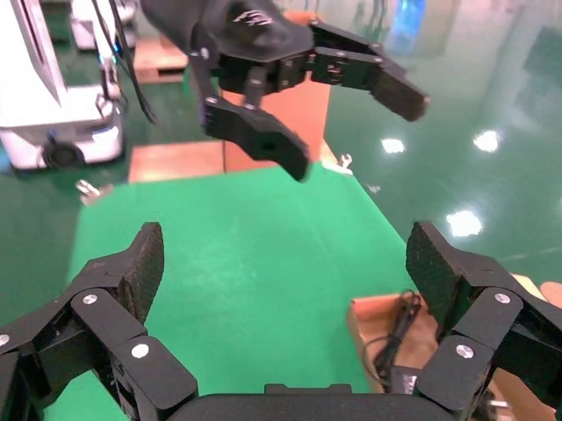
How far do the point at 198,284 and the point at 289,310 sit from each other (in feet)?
0.502

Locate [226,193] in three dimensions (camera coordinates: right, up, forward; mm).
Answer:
(-118, 36, 817)

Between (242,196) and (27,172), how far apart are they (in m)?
1.702

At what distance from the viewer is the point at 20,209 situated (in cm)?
173.3

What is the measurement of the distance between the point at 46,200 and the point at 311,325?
5.601 ft

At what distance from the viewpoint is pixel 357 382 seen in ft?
1.673

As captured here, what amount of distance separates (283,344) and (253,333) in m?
0.046

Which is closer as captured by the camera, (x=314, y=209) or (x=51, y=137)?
(x=314, y=209)

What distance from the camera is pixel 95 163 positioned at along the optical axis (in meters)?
2.032

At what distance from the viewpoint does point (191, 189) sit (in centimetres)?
82.3

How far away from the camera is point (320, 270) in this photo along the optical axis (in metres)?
0.664

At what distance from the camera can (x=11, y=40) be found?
1.681m

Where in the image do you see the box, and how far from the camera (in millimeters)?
(368,320), 578 millimeters

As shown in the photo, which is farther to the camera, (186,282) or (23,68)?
(23,68)

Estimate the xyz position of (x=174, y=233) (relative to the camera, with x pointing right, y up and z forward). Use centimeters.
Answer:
(-20.0, -4.4, 70.7)

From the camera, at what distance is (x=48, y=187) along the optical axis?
187.0 cm

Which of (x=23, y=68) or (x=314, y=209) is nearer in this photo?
(x=314, y=209)

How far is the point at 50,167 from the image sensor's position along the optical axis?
6.463 ft
